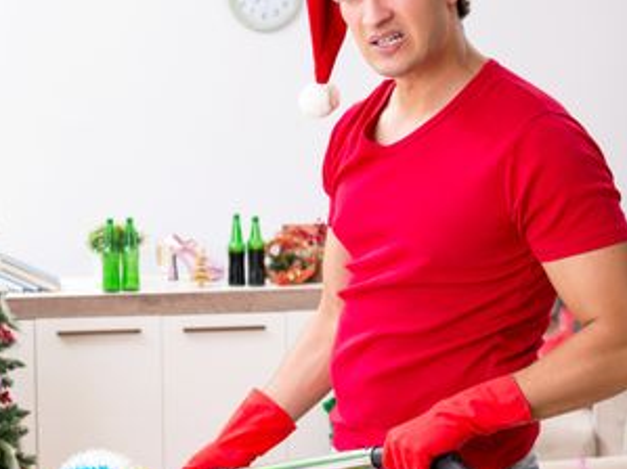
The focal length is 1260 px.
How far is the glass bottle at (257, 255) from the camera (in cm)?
437.9
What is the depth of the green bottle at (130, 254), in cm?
432.0
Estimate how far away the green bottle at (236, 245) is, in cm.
440.2
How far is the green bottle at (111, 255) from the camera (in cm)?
431.2
